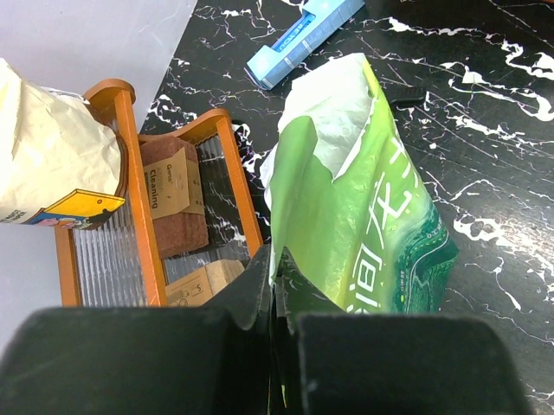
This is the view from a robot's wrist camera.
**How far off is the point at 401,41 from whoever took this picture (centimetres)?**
About 39.2 cm from the camera.

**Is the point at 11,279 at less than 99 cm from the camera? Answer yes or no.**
yes

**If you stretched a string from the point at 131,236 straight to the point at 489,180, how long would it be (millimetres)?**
Approximately 368 mm.

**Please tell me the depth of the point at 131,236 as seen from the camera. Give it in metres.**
About 0.348 m.

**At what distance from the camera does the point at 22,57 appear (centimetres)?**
40.5 cm.

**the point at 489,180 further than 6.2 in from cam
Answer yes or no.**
yes

